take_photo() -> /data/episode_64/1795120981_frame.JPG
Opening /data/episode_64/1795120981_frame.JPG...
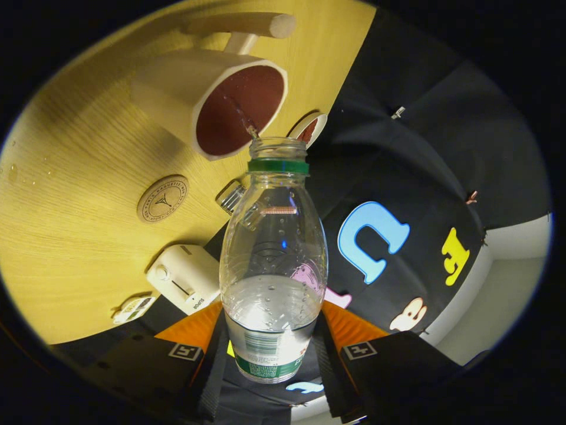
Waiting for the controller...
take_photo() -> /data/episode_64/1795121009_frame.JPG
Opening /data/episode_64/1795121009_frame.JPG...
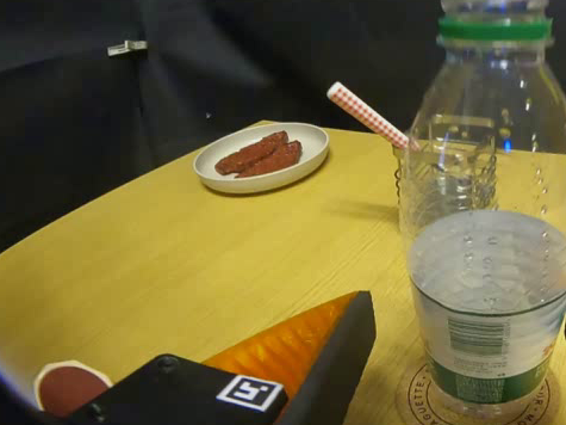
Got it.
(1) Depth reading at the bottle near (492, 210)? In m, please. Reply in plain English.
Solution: From where the picture was taken, the bottle near (492, 210) is about 0.084 m away.
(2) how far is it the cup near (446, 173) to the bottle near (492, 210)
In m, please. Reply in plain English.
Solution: Measured point to point, the cup near (446, 173) and the bottle near (492, 210) are 0.016 m apart.
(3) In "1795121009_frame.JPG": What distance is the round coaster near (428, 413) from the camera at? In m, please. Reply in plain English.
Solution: Seen from the camera, the round coaster near (428, 413) lies at a depth of 0.171 m.
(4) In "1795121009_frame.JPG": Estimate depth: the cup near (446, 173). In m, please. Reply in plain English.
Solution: In camera coordinates, the cup near (446, 173) has a depth of 0.088 m.
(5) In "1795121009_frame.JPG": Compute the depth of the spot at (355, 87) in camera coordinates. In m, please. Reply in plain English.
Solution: The camera sees the spot at (355, 87) at a depth of 0.635 m.
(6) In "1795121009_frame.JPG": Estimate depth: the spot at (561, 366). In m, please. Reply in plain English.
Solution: The photo places the spot at (561, 366) at a depth of 0.156 m.
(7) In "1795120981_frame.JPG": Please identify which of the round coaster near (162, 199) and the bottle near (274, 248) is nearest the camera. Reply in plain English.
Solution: For the round coaster near (162, 199) versus the bottle near (274, 248), closer to the camera is the bottle.
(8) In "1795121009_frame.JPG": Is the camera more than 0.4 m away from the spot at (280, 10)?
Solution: yes
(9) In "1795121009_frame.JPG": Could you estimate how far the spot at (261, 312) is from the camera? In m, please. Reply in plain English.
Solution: By my estimate, the spot at (261, 312) is 0.303 m from the camera.
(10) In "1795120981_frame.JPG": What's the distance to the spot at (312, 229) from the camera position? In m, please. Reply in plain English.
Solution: The distance between the lens and the spot at (312, 229) is 0.094 m.
